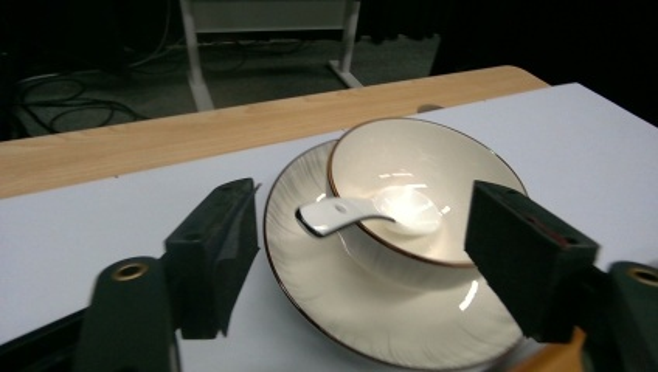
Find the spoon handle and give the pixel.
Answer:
(329, 213)

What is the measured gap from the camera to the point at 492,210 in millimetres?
87

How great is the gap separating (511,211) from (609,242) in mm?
295

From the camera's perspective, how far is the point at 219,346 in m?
0.190

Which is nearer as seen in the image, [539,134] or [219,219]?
[219,219]

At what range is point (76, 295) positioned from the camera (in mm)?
197

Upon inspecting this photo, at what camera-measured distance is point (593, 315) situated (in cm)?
6.3

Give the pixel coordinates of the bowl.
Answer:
(433, 163)

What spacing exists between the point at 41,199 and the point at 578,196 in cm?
46.3

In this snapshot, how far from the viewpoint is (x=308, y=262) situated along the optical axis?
0.772 ft

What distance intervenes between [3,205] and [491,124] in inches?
18.26

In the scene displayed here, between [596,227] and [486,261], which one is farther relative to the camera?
[596,227]

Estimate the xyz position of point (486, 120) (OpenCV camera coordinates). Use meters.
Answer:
(0.193, -0.081, 0.412)

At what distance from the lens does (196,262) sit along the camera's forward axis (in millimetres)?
65

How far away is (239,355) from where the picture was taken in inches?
7.38

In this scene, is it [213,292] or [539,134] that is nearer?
[213,292]

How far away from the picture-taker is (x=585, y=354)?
0.064 metres

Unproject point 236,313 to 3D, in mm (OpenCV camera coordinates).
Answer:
(-56, 78, 204)

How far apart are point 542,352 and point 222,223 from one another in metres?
0.231
